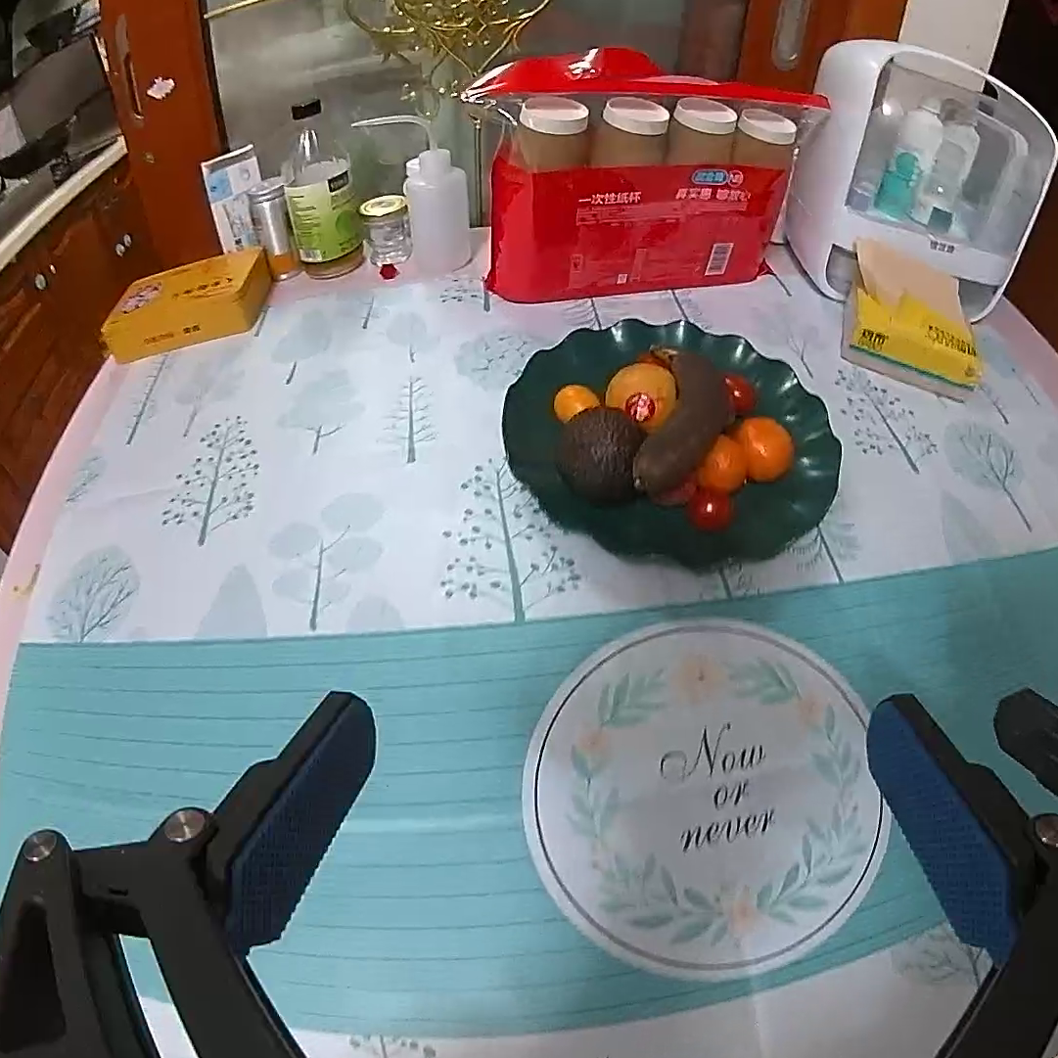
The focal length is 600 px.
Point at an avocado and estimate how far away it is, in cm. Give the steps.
Position in the image: (598, 443)
Edge pixels: (589, 501), (608, 407)
Size in the image = √((608 − 589)² + (501 − 407)²) = 96 px
True size ≈ 5.8 cm
Distance from the camera = focal length × true size / size in the image = 600 × 5.8 / 96 = 36.2 cm
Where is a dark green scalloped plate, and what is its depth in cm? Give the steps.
Position in the image: (783, 509)
Edge pixels: (503, 411), (837, 472)
Size in the image = √((837 − 503)² + (472 − 411)²) = 340 px
True size ≈ 23.8 cm
Distance from the camera = focal length × true size / size in the image = 600 × 23.8 / 340 = 42.0 cm
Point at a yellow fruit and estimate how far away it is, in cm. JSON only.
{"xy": [642, 377], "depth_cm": 39.5}
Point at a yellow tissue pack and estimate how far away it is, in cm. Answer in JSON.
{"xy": [908, 328], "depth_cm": 47.7}
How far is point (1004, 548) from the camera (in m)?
0.405
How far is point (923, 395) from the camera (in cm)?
50.4
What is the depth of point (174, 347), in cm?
47.4
